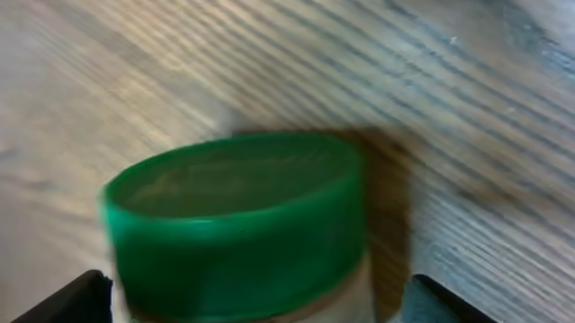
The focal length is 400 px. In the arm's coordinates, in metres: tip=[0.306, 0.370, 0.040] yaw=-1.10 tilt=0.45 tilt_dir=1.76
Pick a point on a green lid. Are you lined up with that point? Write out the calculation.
Green lid: at (274, 241)
Where the gripper would land: (266, 293)
Offset right in the picture ~ 0.001 m
Offset up in the picture ~ 0.013 m
Picture right, in the arm's axes = (cos(yaw), sin(yaw)) = (cos(-1.10), sin(-1.10)) = (0.454, -0.891)
Picture up, in the arm's axes = (-sin(yaw), cos(yaw)) = (0.891, 0.454)
Move = offset right * picture right + offset up * picture up = 0.001 * (0.454, -0.891) + 0.013 * (0.891, 0.454) = (0.012, 0.005) m
New position = tip + move = (0.306, 0.370) + (0.012, 0.005) = (0.318, 0.375) m
Length of the move = sqrt(0.012**2 + 0.005**2) = 0.013 m
Lined up (within 0.02 m)? 0.013 < 0.02, so yes
